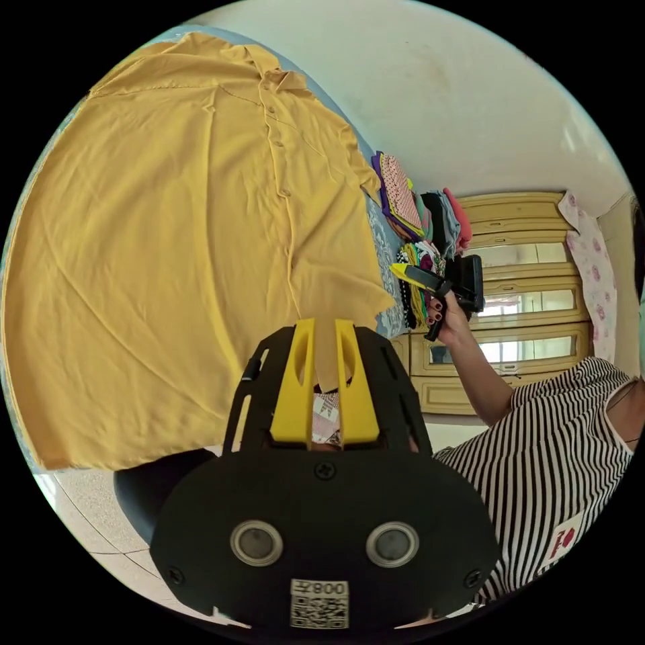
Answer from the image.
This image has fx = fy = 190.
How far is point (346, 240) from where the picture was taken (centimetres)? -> It's roughly 40.1 cm from the lens.
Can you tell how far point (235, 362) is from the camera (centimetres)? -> I'd say 18.2 cm.
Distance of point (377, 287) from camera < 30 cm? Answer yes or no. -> No
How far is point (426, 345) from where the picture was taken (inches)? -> It's roughly 67.3 in from the lens.
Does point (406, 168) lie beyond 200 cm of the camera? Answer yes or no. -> No
